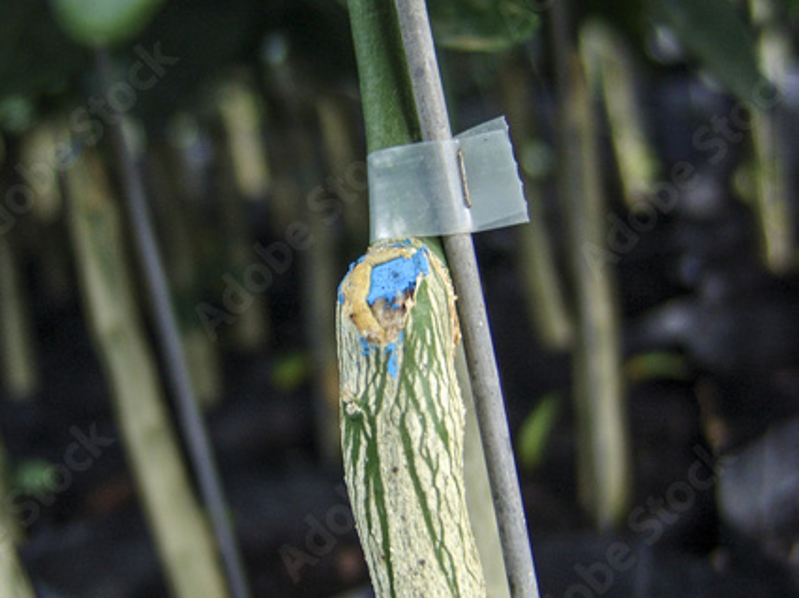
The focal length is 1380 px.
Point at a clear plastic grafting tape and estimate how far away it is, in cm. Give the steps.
Pixel: (447, 186)
Edges: (370, 201), (518, 171)
Size in pixels = √((518 - 370)² + (201 - 171)²) = 151 px
Physical size ≈ 2.4 cm
Depth = focal length × physical size / size in pixels = 1380 × 2.4 / 151 = 21.9 cm
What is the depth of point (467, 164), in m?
0.221
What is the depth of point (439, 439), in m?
0.213
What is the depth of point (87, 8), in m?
0.209
